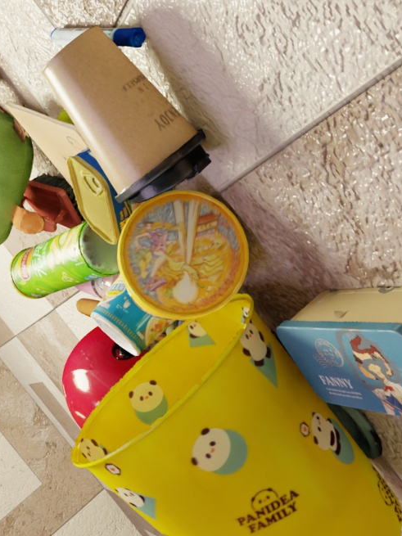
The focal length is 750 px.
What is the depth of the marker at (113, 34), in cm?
66.3
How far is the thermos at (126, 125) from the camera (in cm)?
62.5
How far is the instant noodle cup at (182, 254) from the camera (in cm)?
72.6
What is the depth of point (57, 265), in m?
0.901
